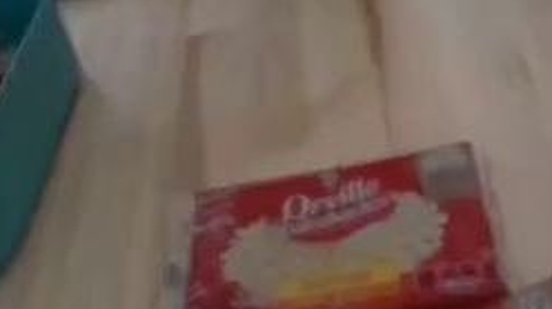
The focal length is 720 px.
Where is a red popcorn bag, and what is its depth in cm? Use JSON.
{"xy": [359, 243], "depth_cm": 36.5}
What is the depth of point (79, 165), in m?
0.479
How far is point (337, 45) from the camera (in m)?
0.501
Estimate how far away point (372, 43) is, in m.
0.493
